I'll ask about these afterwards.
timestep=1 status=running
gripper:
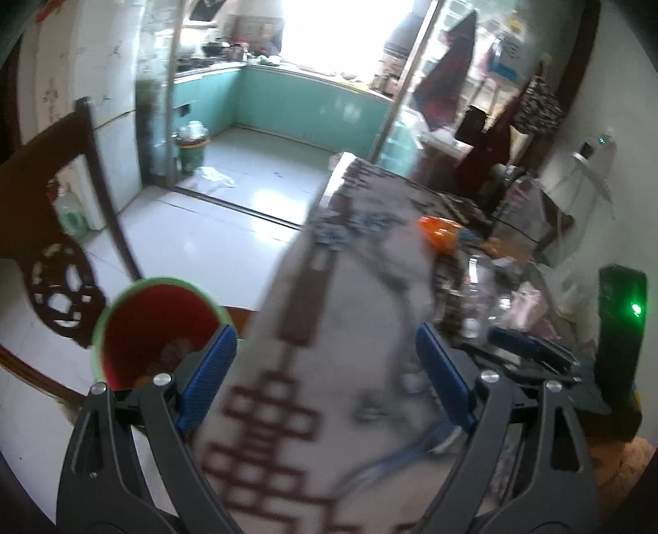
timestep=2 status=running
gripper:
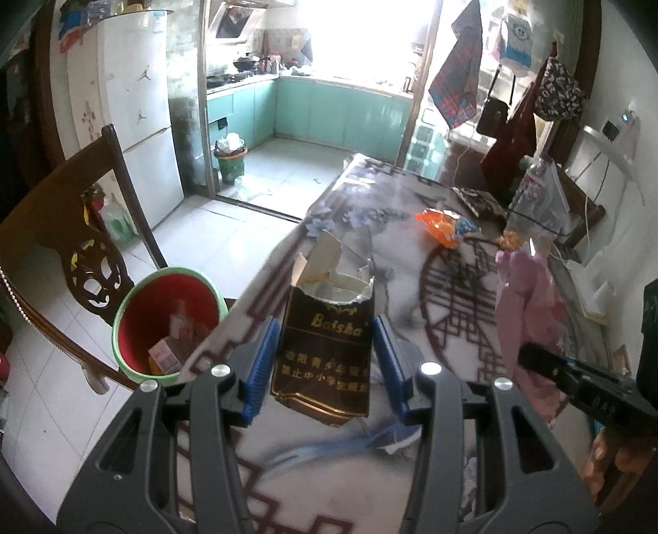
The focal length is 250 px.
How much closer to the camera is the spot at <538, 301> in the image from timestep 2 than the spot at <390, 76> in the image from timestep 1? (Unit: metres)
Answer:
2.010 meters
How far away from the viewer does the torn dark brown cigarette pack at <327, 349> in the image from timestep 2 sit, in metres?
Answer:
~0.108 meters
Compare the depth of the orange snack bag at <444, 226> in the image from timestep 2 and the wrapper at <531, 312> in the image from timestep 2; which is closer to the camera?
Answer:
the wrapper
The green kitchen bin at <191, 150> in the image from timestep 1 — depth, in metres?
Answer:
~1.505 meters
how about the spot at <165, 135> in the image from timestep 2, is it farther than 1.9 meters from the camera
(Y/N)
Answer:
N
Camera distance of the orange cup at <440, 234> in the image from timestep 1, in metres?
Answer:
~0.491 meters
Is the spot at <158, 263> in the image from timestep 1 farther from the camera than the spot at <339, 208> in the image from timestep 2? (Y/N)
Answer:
Y
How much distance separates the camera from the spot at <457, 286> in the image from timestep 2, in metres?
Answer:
~0.407 meters
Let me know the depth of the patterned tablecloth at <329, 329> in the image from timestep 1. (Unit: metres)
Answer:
~0.312 meters
